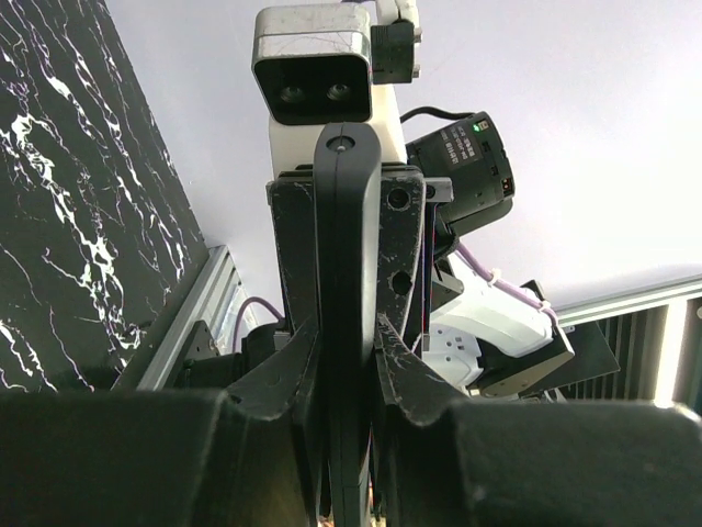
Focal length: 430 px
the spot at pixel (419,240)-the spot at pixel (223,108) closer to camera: The spot at pixel (419,240).
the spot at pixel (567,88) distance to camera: 64.7 centimeters.
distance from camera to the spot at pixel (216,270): 66.7 centimeters.
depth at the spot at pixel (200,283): 59.4 centimeters.
